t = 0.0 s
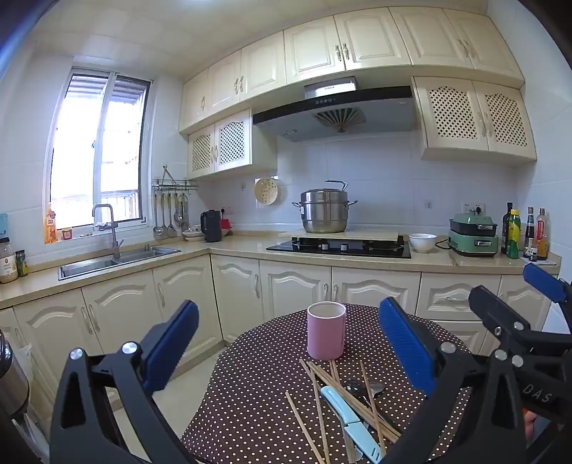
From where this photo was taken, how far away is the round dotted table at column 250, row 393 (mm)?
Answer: 300
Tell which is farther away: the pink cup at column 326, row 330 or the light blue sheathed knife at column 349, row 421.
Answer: pink cup
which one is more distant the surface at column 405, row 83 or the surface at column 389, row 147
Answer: surface at column 389, row 147
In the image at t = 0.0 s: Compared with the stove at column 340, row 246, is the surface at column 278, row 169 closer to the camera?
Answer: No
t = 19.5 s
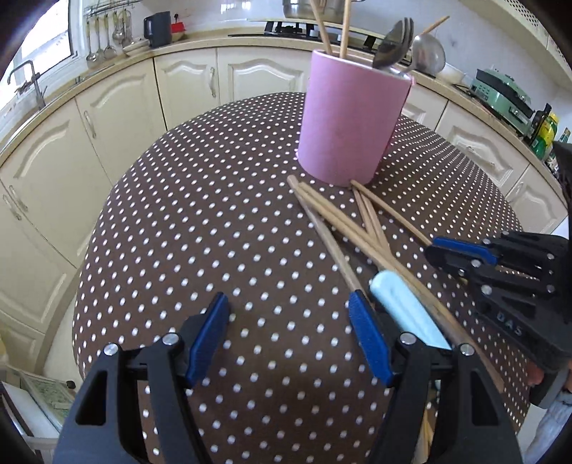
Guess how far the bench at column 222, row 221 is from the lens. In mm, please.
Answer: 171
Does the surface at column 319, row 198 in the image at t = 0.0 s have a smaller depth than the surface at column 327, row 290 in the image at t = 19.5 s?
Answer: No
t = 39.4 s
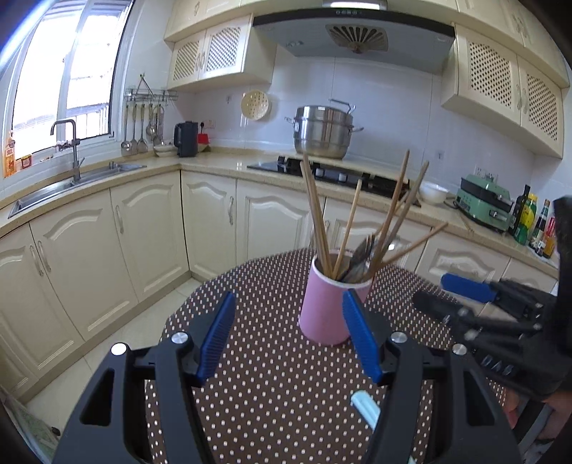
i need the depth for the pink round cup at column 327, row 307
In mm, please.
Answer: 252
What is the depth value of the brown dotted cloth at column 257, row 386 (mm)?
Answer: 217
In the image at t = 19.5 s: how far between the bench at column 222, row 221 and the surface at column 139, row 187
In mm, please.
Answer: 110
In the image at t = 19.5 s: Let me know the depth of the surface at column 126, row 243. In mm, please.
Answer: 150
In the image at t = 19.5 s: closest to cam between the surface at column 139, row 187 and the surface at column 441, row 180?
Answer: surface at column 139, row 187
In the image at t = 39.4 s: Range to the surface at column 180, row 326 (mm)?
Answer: 284
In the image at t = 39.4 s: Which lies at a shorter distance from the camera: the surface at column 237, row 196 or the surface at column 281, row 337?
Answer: surface at column 281, row 337
